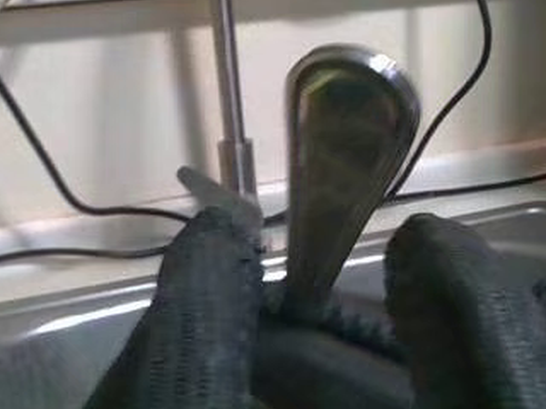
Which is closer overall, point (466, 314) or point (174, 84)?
point (466, 314)

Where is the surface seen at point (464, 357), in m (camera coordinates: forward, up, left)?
(0.071, -0.016, -0.020)

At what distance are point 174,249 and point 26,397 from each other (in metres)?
0.402

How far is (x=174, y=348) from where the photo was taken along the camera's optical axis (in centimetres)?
6.8

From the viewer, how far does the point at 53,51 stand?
526mm

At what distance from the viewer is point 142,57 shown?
549 millimetres

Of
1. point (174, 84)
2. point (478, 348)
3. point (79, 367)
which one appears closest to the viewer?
point (478, 348)

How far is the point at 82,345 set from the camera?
46.8 centimetres

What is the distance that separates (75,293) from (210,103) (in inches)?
7.56

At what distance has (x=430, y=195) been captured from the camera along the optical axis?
64.1cm

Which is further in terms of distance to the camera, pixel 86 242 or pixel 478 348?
pixel 86 242

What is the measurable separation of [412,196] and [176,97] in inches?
9.15

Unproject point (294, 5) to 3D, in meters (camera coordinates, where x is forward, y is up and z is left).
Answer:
(0.576, 0.165, -0.018)

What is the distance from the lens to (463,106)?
0.638 metres

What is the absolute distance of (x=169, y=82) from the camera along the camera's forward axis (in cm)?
56.2

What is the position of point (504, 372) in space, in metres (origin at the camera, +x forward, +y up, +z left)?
(0.065, -0.016, -0.022)

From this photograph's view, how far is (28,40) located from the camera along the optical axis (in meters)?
0.517

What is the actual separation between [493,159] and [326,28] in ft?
0.680

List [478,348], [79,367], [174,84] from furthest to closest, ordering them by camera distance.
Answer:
[174,84]
[79,367]
[478,348]

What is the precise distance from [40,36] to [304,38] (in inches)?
8.44

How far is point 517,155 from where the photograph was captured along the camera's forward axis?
662 millimetres

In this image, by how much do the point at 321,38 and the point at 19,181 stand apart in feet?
0.906
